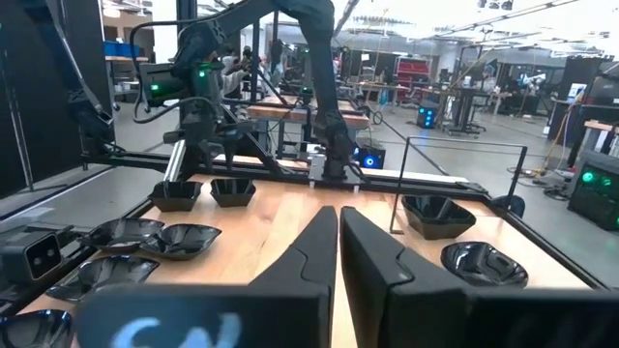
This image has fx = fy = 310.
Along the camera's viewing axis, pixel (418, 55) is 384.9 centimetres out.
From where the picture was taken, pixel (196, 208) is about 57.0 centimetres away.
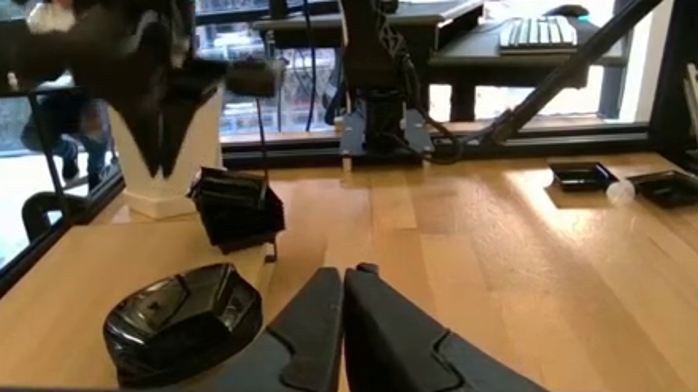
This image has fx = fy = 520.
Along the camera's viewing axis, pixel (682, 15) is 64.4 centimetres out.
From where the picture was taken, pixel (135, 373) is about 29.9 centimetres away.
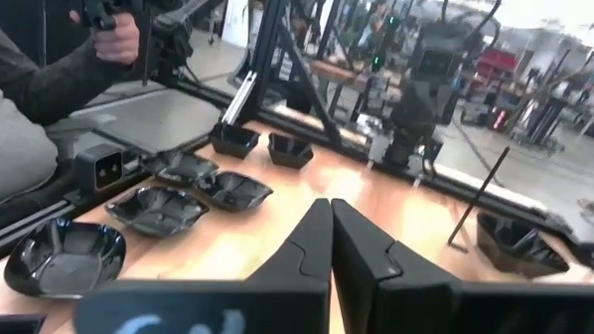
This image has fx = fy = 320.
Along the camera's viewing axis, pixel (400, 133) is 63.3 centimetres out.
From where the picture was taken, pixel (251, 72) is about 69.4 centimetres away.
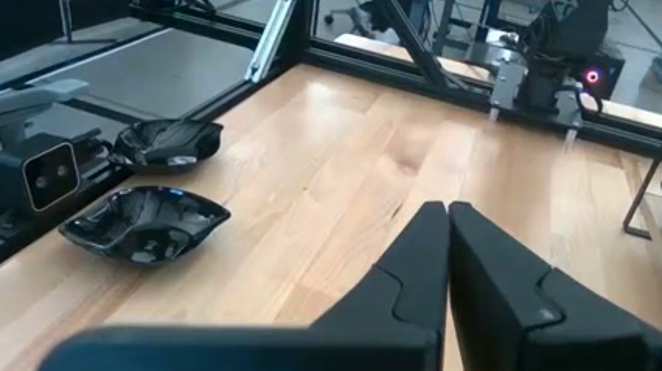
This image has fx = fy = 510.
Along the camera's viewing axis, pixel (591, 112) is 59.8 centimetres out.
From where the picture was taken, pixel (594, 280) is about 37.2 centimetres away.
